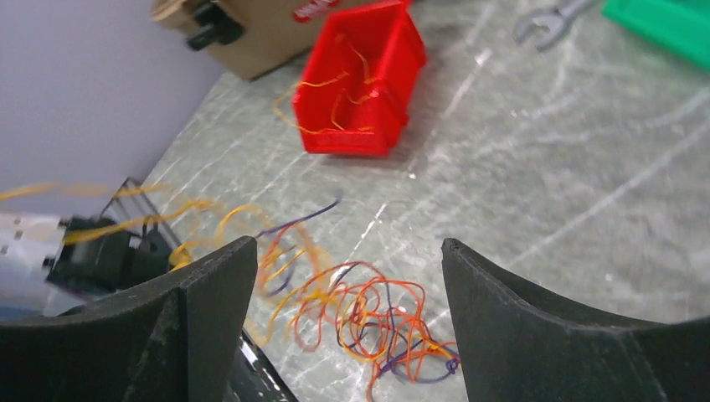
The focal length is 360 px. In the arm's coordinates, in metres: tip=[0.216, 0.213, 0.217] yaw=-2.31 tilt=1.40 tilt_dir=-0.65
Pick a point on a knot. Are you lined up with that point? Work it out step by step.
Knot: pixel (450, 362)
Spot straight below the gripper: (474, 324)
Offset right in the picture ≈ -0.025 m
Offset up in the picture ≈ -0.029 m
Picture right, in the arm's axes = (cos(yaw), sin(yaw)) = (cos(-2.31), sin(-2.31)) = (-0.674, -0.739)
Picture up, in the arm's axes = (-sin(yaw), cos(yaw)) = (0.739, -0.674)
Move = offset right × picture right + offset up × picture up = -0.025 × (-0.674, -0.739) + (-0.029) × (0.739, -0.674) = (-0.005, 0.038) m
Target = tip + move = (0.216, 0.213) + (-0.005, 0.038) = (0.211, 0.251) m
Length of the move = √((-0.005)² + 0.038²) = 0.038 m
Lined up (within 0.02 m)? 0.038 ≥ 0.02, so no
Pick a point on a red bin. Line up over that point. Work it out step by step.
Red bin: pixel (368, 56)
Spot straight below the gripper: (474, 324)
Offset right in the picture ≈ -0.087 m
Offset up in the picture ≈ 0.362 m
Picture right, in the arm's axes = (cos(yaw), sin(yaw)) = (cos(-2.31), sin(-2.31)) = (-0.674, -0.739)
Picture up, in the arm's axes = (-sin(yaw), cos(yaw)) = (0.739, -0.674)
Move = offset right × picture right + offset up × picture up = -0.087 × (-0.674, -0.739) + 0.362 × (0.739, -0.674) = (0.326, -0.180) m
Target = tip + move = (0.216, 0.213) + (0.326, -0.180) = (0.542, 0.033) m
Length of the move = √(0.326² + (-0.180)²) = 0.372 m
Lined up to begin with (within 0.02 m)? 0.372 ≥ 0.02, so no
